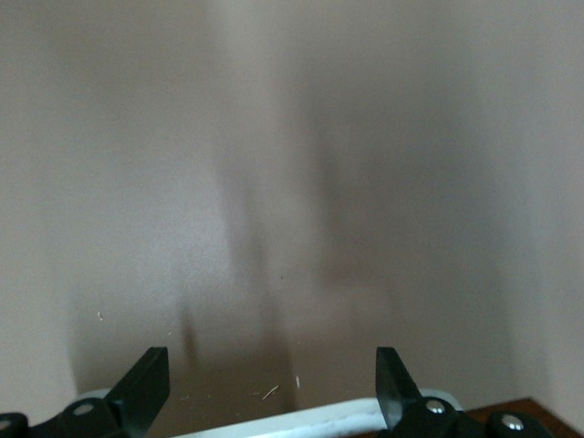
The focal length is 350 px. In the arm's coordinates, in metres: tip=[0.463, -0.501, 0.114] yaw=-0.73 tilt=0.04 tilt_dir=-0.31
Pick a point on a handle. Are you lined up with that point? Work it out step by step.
Handle: at (301, 422)
Going straight down, the gripper lands at: (276, 290)
Gap right in the image ≈ 0.014 m
Gap up in the image ≈ -0.048 m
Image right, in the arm's axes = (cos(yaw), sin(yaw)) = (cos(-0.73), sin(-0.73)) = (0.745, -0.667)
Image up, in the arm's axes = (-sin(yaw), cos(yaw)) = (0.667, 0.745)
Move = gap right × image right + gap up × image up = 0.014 × (0.745, -0.667) + (-0.048) × (0.667, 0.745) = (-0.022, -0.045) m
New position = tip + move = (0.463, -0.501) + (-0.022, -0.045) = (0.441, -0.546) m
Length of the move = √((-0.022)² + (-0.045)²) = 0.050 m
Lined up (within 0.02 m)? 0.050 ≥ 0.02, so no
